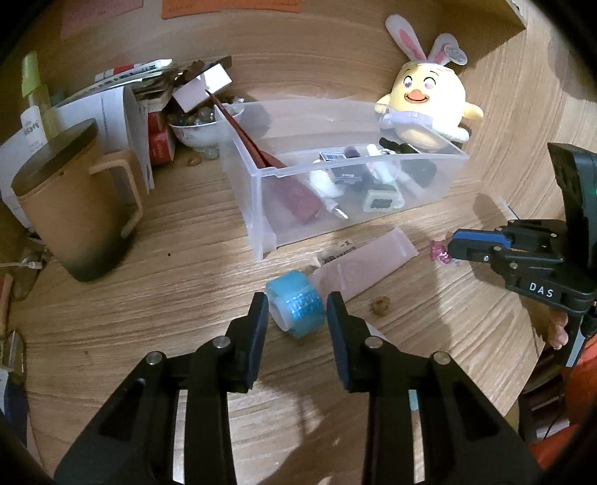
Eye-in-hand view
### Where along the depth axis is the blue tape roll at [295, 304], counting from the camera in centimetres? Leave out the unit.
11.3

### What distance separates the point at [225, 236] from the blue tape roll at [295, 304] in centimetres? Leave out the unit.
10.5

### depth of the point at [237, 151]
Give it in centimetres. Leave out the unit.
14.3

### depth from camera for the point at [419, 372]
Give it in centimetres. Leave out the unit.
6.1

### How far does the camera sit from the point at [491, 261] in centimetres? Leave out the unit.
13.4

